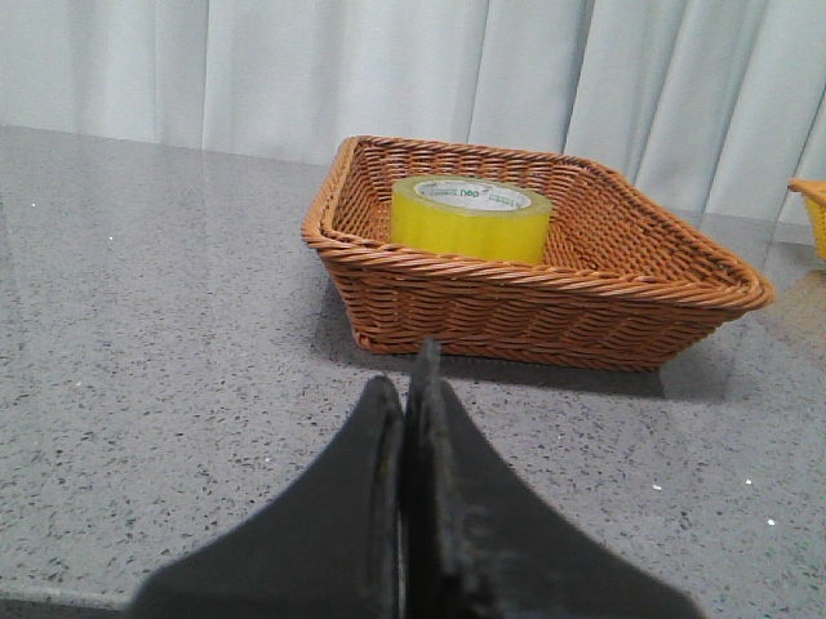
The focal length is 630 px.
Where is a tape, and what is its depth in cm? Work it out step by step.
Position in the image: (478, 218)
Edge pixels: (391, 206), (546, 228)
Size in the image = √((546 - 391)² + (228 - 206)²) = 157 px
Real size ≈ 10.2 cm
Distance = focal length × real size / size in the image = 630 × 10.2 / 157 = 40.9 cm
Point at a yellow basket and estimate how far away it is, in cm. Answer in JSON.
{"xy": [807, 187], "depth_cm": 61.3}
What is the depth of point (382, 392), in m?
0.112
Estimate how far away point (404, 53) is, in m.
0.729
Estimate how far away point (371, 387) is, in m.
0.116
